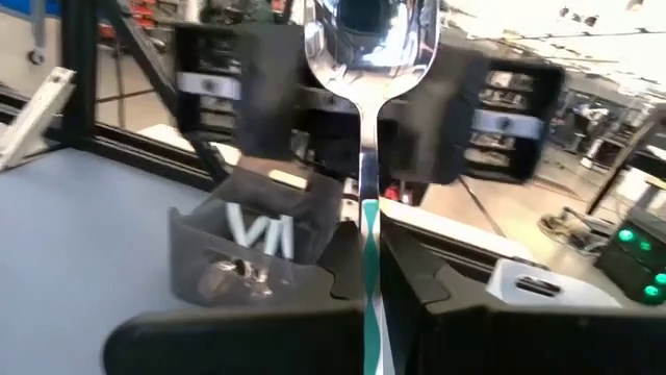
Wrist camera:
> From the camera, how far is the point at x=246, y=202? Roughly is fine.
Somewhere near 18 in.
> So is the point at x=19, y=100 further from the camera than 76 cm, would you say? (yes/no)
No
